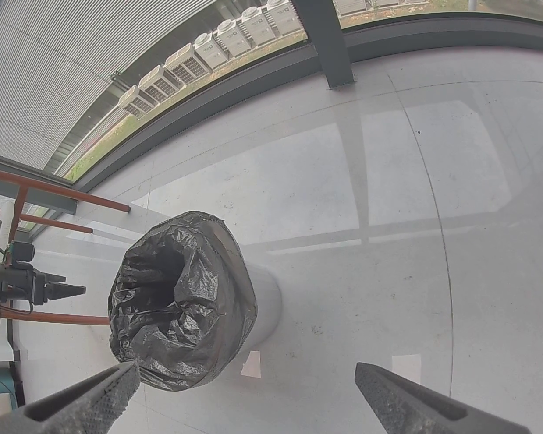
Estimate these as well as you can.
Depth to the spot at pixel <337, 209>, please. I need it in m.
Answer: 0.451
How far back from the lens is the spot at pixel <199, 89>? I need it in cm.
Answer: 66.9
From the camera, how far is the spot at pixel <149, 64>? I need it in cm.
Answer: 55.3
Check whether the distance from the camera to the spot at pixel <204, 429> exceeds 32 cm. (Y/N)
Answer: Y
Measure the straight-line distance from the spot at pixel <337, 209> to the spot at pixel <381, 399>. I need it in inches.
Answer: 16.0
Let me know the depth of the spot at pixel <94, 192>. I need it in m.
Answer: 0.974
